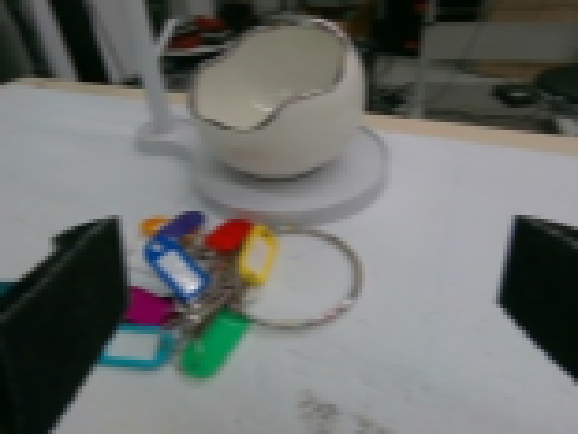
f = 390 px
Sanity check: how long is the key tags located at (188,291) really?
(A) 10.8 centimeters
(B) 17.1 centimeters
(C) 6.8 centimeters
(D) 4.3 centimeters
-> (D) 4.3 centimeters
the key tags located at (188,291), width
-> 2.0 centimeters.
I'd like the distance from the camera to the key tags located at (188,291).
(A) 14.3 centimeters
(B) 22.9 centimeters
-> (B) 22.9 centimeters
